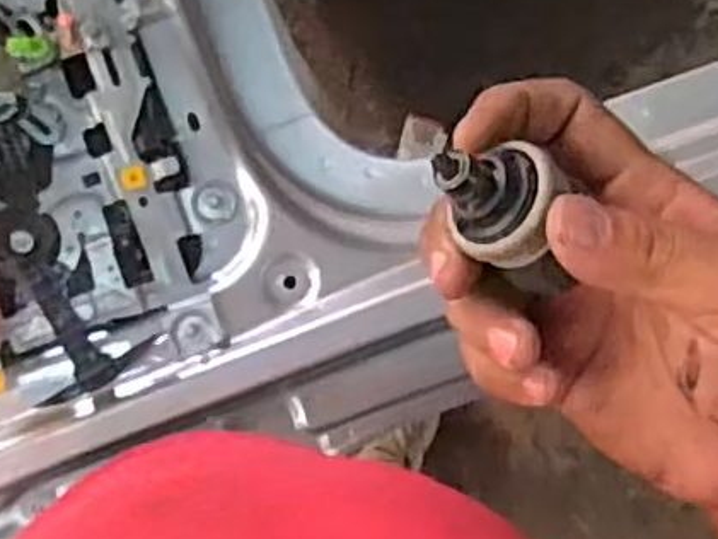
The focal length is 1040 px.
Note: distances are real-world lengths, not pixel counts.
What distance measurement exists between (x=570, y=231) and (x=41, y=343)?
1.286ft

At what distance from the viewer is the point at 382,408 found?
68.3 cm

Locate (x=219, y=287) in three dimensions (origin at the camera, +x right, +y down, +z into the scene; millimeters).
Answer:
(-80, 10, 617)

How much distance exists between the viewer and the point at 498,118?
317 mm

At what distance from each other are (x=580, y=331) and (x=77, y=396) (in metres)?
0.34

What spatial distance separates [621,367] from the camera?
343 mm

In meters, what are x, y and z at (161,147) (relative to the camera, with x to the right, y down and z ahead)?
(-0.116, -0.072, 0.626)

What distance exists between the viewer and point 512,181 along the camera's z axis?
29.8cm

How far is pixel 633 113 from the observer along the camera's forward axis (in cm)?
66.5

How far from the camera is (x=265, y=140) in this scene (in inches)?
25.93

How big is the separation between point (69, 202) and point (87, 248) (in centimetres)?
3.0

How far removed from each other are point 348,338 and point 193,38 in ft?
0.68

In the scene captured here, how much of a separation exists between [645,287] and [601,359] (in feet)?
0.20

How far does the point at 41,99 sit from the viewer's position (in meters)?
0.62

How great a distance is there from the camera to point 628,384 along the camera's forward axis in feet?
1.12

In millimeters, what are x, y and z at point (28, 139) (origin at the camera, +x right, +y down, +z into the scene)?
(-188, -75, 613)

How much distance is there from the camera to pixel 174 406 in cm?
61.9
